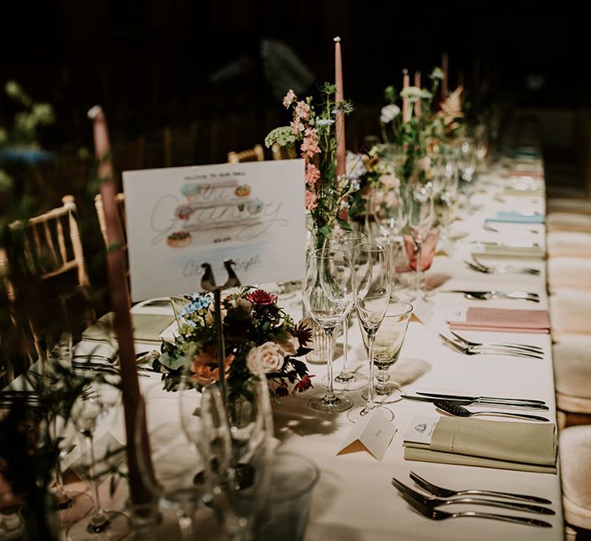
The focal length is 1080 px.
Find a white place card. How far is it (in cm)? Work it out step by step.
Position in the image: (214, 224)
Edges: (128, 237), (305, 211)
Size in pixels = sqrt((305 - 128)^2 + (237 - 211)^2) = 179 px
True size ≈ 18.5 cm
Depth = focal length * true size / size in pixels = 1080 * 18.5 / 179 = 111.6 cm
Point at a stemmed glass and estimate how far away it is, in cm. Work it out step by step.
Position in the image: (58, 429)
Edges: (61, 335), (71, 522)
Size in pixels = sqrt((71 - 61)^2 + (522 - 335)^2) = 187 px
True size ≈ 19.0 cm
Depth = focal length * true size / size in pixels = 1080 * 19.0 / 187 = 109.7 cm
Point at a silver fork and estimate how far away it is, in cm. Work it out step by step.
Position in the image: (470, 500)
Edges: (392, 482), (554, 512)
Size in pixels = sqrt((554 - 392)^2 + (512 - 482)^2) = 165 px
True size ≈ 16.6 cm
Depth = focal length * true size / size in pixels = 1080 * 16.6 / 165 = 108.7 cm
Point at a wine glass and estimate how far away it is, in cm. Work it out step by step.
Position in the image: (371, 306)
Edges: (365, 415), (373, 242)
Size in pixels = sqrt((373 - 365)^2 + (415 - 242)^2) = 173 px
True size ≈ 21.1 cm
Depth = focal length * true size / size in pixels = 1080 * 21.1 / 173 = 131.7 cm
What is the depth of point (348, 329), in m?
1.597
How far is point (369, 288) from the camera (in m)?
1.325
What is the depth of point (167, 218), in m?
1.088
